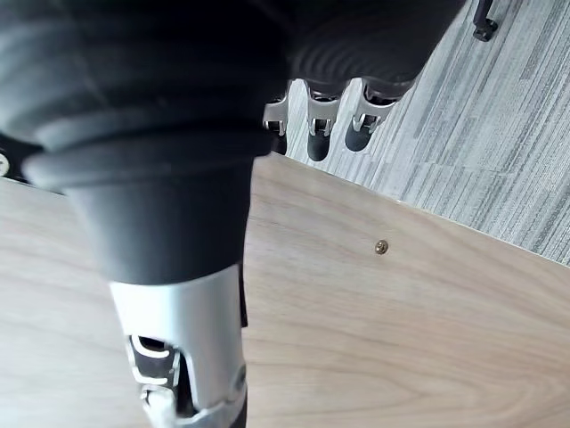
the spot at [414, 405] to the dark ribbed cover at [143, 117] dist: 30.4 cm.
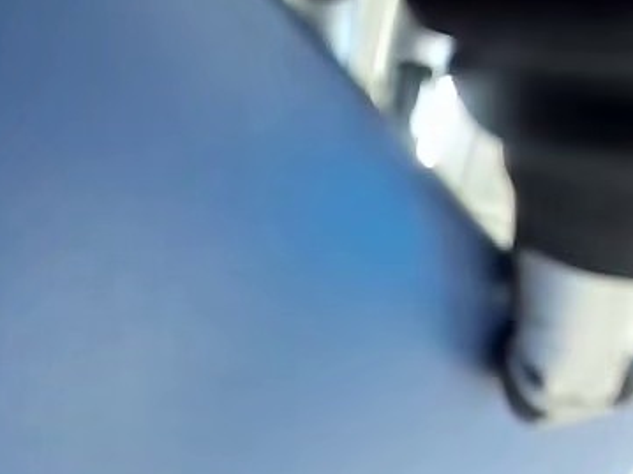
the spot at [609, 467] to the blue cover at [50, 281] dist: 12.7 cm.
